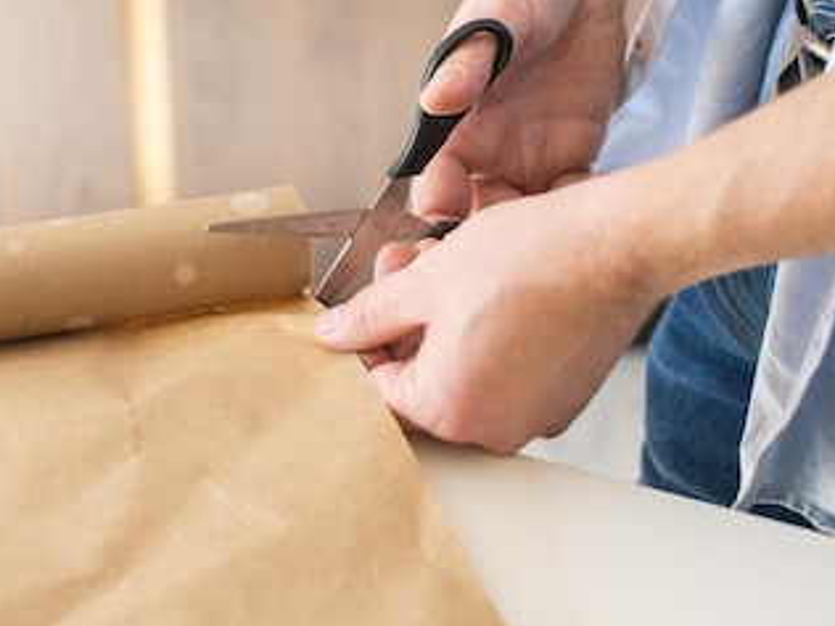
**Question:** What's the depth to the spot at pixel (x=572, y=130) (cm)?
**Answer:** 107.9 centimeters from the camera.

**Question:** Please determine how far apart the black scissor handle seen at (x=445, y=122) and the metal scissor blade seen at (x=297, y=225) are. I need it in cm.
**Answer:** Roughly 8.6 centimeters.

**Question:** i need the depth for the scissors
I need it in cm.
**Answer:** It's about 101.2 centimeters away.

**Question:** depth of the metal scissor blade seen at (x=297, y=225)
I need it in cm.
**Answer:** It's about 96.9 centimeters away.

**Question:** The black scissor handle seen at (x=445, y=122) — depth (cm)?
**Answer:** Looks like 99.4 centimeters.

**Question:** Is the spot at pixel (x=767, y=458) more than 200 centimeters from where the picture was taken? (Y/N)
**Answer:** N

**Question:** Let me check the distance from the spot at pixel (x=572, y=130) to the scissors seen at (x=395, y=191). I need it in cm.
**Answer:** It's about 11.9 centimeters.

